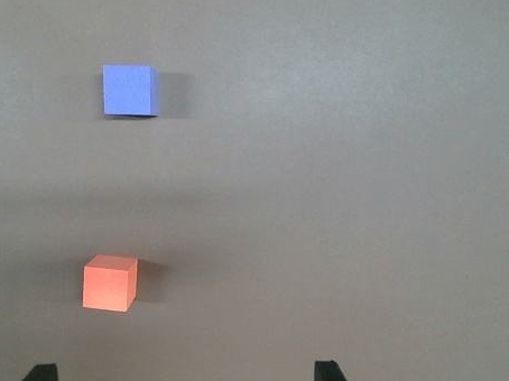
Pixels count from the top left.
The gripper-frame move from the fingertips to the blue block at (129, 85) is 9.4 centimetres left, 17.2 centimetres up and 40.5 centimetres forward.
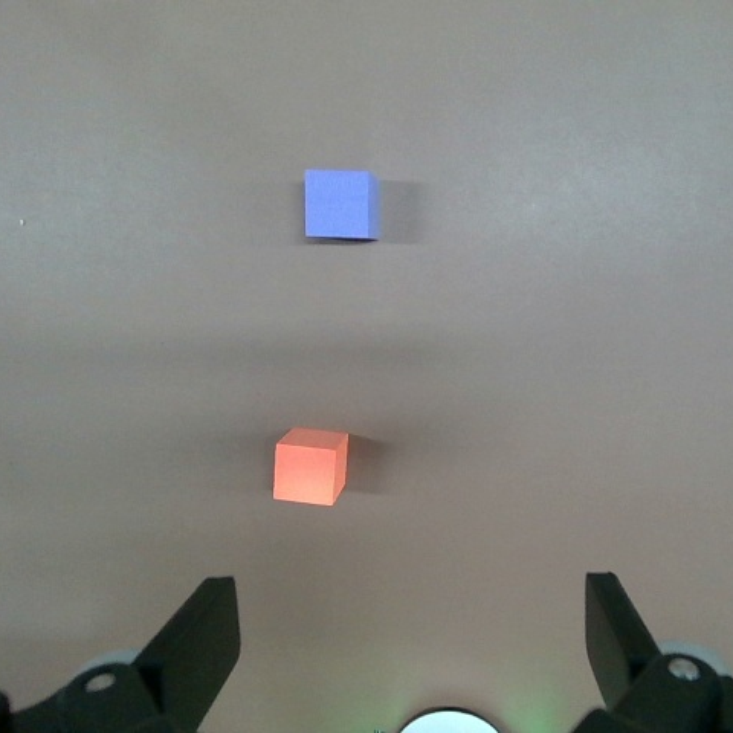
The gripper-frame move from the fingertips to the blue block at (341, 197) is 8.7 centimetres left, 17.2 centimetres up and 40.5 centimetres forward.
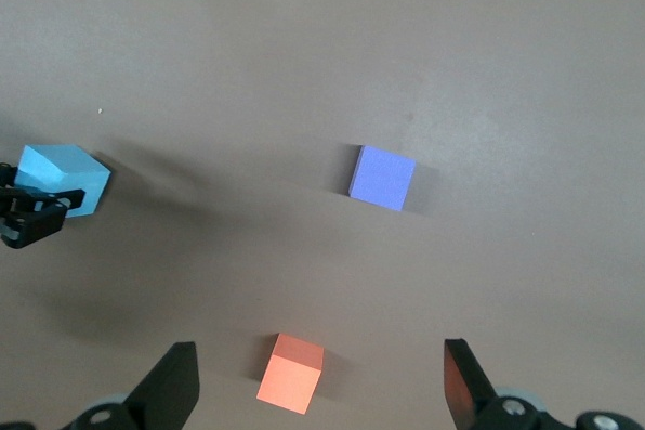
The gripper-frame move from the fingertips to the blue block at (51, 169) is 29.1 centimetres left, 5.6 centimetres up and 27.2 centimetres forward.
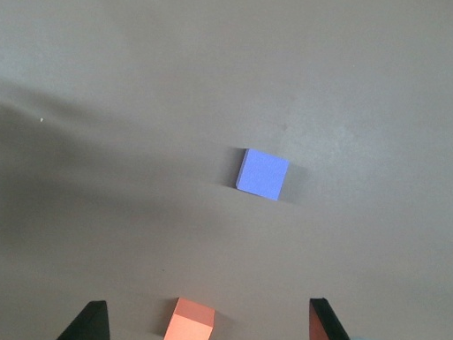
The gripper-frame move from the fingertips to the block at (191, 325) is 4.7 centimetres left, 19.3 centimetres down and 32.3 centimetres forward.
